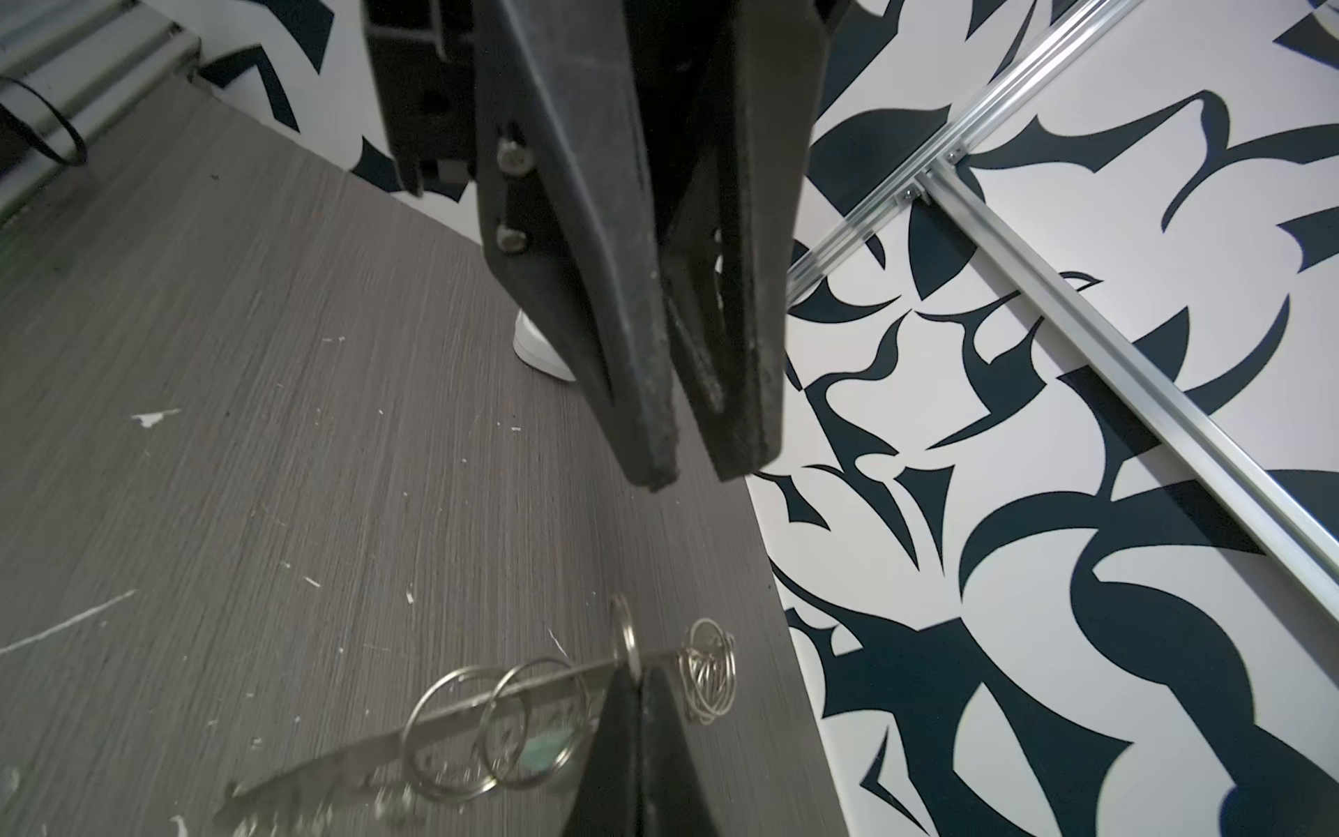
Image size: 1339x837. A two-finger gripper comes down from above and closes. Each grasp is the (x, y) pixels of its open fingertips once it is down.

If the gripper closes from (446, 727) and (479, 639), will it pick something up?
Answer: Yes

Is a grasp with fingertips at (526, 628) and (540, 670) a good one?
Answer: No

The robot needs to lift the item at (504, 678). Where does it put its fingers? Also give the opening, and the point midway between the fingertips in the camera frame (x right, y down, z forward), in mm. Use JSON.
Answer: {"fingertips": [[452, 657], [464, 707]], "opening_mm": 30, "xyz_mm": [-118, 158, 307]}

